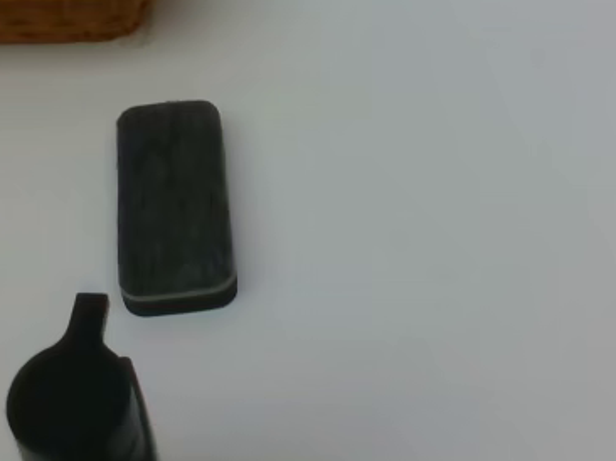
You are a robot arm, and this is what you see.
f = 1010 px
Vertical direction of the black case at (175, 206) from the pump bottle at (81, 416) in the frame: up
the pump bottle at (81, 416) is the destination; in depth from the camera, the black case at (175, 206) goes closer
For it to be horizontally centred in the picture, the pump bottle at (81, 416) would have to travel to the right.
